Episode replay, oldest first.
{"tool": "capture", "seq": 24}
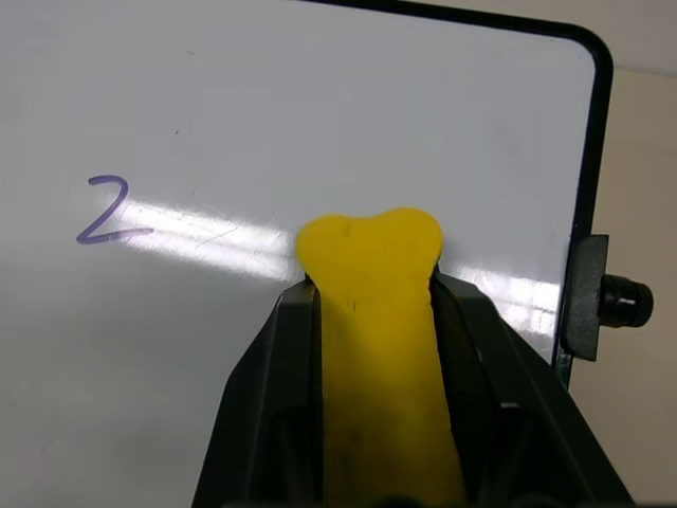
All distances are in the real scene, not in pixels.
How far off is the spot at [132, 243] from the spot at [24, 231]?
3.4 cm
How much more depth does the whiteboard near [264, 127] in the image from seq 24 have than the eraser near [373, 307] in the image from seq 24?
2.9 cm
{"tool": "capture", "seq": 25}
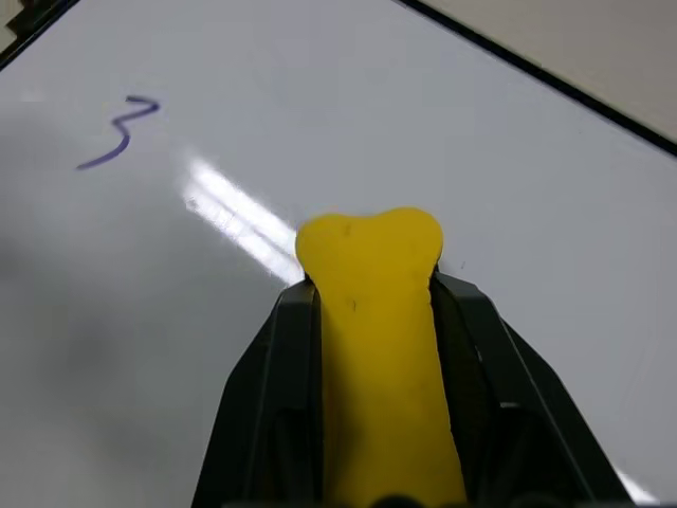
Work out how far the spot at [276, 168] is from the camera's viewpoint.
13.7 cm
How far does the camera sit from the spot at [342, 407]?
8.2 cm
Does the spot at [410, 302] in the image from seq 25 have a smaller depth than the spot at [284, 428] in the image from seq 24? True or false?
false
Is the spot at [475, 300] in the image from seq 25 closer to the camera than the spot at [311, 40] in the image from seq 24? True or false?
true
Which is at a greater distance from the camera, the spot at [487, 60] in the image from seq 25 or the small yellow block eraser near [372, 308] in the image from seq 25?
the spot at [487, 60] in the image from seq 25
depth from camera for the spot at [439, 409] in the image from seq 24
8.4 cm
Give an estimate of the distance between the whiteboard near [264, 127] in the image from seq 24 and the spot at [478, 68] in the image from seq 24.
6.4 cm
